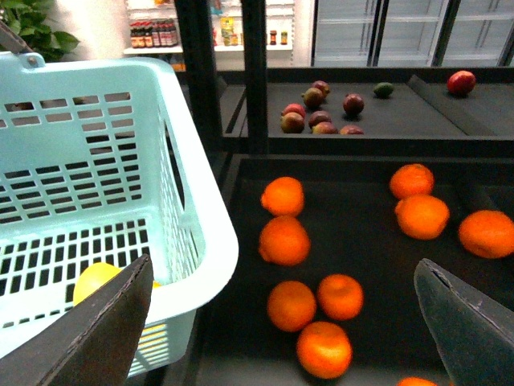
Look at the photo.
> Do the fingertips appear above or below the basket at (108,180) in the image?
below
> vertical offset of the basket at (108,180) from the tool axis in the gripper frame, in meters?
down 0.110
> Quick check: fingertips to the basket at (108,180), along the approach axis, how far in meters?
0.275
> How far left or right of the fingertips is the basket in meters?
left 0.194
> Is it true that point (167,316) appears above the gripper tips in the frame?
no
